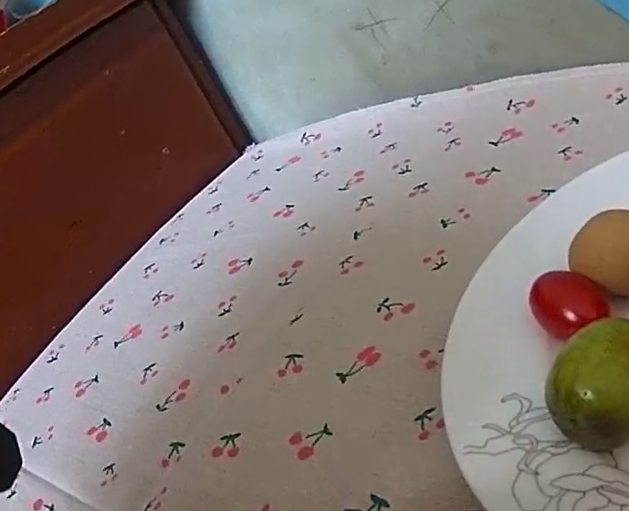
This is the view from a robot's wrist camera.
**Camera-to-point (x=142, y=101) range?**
451 millimeters

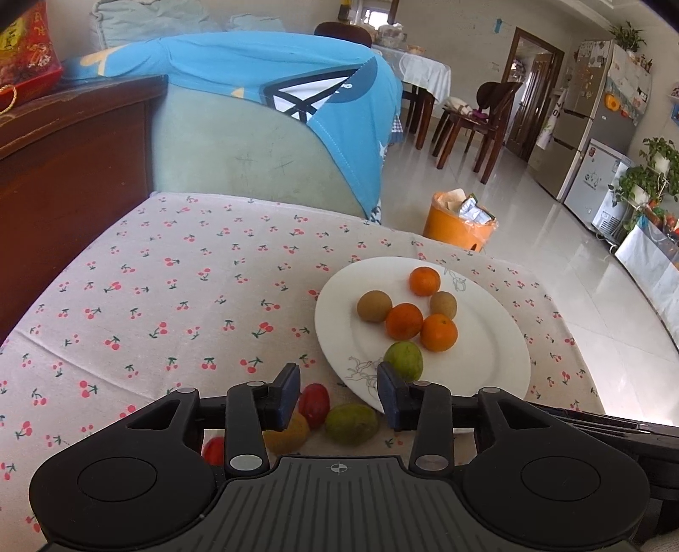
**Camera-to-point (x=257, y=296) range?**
276 millimeters

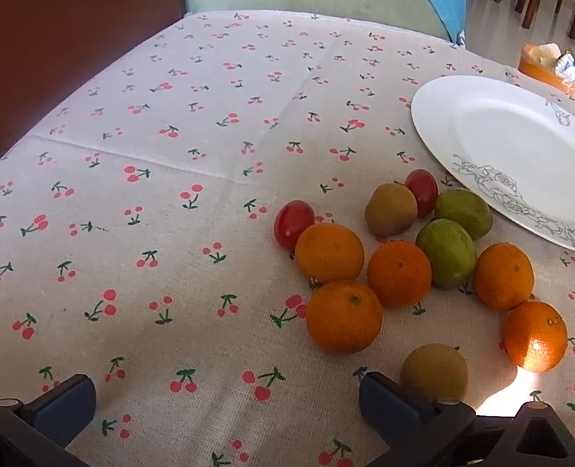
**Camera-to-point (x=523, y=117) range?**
306 millimeters

